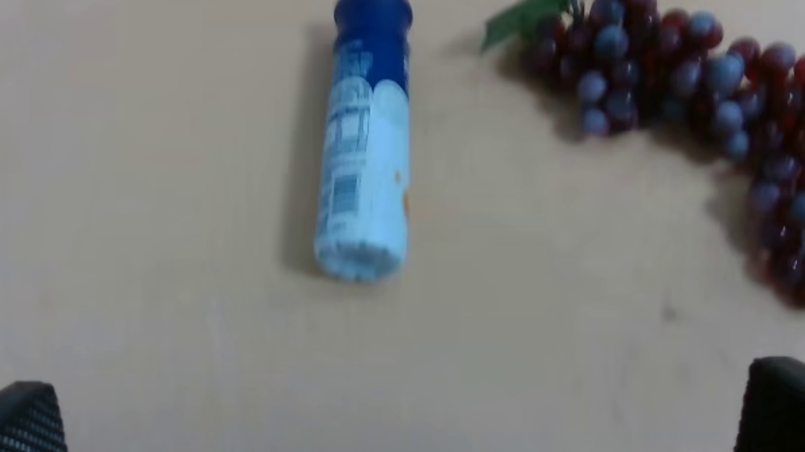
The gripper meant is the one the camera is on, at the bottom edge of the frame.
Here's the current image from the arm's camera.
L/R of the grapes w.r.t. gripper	Right.
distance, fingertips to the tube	31.2 centimetres.
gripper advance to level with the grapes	35.2 centimetres.
